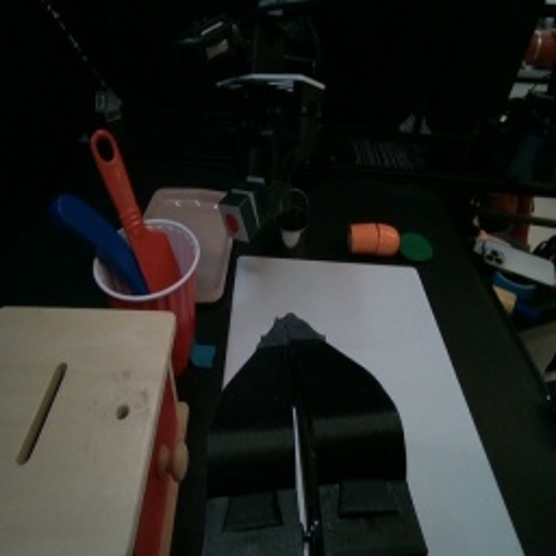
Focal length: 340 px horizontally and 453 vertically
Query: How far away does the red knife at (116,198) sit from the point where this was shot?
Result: Roughly 31.9 cm from the viewpoint.
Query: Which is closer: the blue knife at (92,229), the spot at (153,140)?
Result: The blue knife at (92,229), by the look of it.
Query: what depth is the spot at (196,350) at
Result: It's 39.4 cm away.
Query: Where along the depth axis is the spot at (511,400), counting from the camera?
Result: The depth is 37.7 cm.
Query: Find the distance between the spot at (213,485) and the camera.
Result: About 7.3 cm.
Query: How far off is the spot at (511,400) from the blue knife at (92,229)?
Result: Roughly 45.8 cm.
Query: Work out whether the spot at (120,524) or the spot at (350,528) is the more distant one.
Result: That's the spot at (120,524).
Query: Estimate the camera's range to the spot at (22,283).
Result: 45.5 cm.
